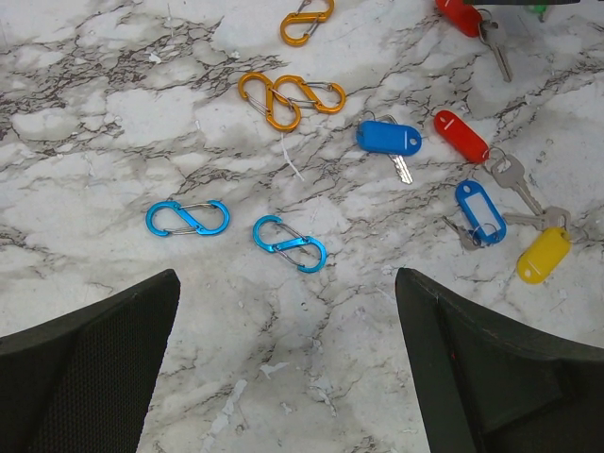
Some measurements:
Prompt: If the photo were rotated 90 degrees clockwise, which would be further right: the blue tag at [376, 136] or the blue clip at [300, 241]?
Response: the blue tag

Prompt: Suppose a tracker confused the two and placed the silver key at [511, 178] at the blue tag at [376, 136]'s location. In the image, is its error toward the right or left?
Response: left

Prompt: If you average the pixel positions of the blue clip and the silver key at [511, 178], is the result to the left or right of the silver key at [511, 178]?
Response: left

